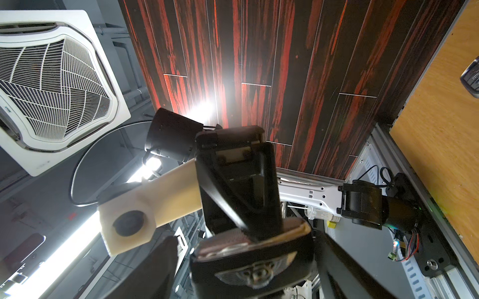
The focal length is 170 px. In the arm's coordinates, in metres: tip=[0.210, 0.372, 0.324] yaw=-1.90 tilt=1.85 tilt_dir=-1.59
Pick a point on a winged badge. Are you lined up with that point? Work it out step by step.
Winged badge: at (255, 276)
Spot straight below the gripper: (243, 243)
Gap right in the picture ≈ -0.013 m, ignoring height (the point only appears right of the landing spot because of the viewpoint)
Gap up in the picture ≈ -0.008 m
Picture right, in the arm's axes = (cos(yaw), sin(yaw)) = (cos(-1.90), sin(-1.90)) = (-0.323, -0.946)
Picture up, in the arm's axes = (-sin(yaw), cos(yaw)) = (0.946, -0.323)
Move = gap right × picture right + gap up × picture up = -0.013 × (-0.323, -0.946) + (-0.008) × (0.946, -0.323) = (-0.003, 0.015) m
Goal = tip + move = (0.210, 0.372) + (-0.003, 0.015) = (0.207, 0.387) m
Distance to move = √((-0.003)² + 0.015²) = 0.015 m
Lined up (within 0.02 m)? 0.015 < 0.02, so yes
